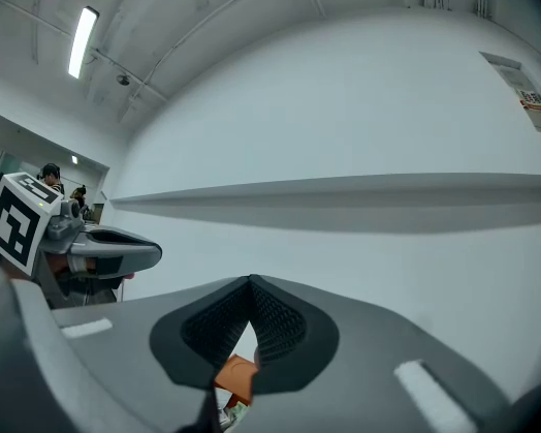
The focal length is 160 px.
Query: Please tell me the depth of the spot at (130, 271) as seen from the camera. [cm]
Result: 12.8 cm
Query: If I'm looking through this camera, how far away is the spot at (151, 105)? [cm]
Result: 172.3 cm
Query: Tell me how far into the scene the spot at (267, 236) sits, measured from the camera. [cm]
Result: 68.5 cm
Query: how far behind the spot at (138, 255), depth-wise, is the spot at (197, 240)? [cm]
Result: 73.3 cm
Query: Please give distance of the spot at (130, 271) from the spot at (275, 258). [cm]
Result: 56.0 cm
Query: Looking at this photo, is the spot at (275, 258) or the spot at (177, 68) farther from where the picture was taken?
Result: the spot at (177, 68)
